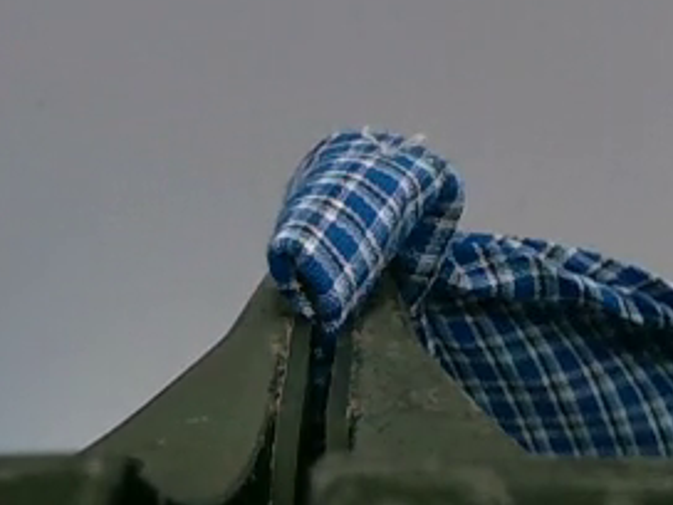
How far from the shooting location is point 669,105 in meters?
0.612

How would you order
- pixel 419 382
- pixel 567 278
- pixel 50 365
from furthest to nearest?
pixel 50 365 > pixel 567 278 > pixel 419 382

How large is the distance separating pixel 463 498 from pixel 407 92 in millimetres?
546

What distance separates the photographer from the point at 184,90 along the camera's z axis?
1.769 feet

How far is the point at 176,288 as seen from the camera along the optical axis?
0.636m

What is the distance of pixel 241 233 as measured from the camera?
0.616 m

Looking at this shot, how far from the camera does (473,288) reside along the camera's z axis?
149 mm

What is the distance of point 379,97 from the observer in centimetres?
56.7

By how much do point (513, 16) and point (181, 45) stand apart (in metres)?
0.190

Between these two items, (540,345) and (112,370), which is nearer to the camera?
(540,345)

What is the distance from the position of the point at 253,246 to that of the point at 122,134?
11.9 centimetres

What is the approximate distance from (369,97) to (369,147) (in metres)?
0.440

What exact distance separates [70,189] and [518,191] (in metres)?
0.283

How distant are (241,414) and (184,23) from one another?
454mm

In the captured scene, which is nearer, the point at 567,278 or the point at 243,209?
the point at 567,278

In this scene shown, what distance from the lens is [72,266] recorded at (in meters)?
0.607

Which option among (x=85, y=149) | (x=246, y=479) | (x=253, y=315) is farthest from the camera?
(x=85, y=149)

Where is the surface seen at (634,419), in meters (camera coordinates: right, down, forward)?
(0.049, 0.027, 0.158)

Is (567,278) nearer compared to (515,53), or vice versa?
(567,278)

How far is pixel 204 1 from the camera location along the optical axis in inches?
20.03

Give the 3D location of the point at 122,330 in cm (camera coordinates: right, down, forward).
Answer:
(-14.1, 5.0, 65.1)

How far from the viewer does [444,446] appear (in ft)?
0.259

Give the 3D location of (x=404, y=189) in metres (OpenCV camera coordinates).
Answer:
(0.009, -0.009, 0.131)
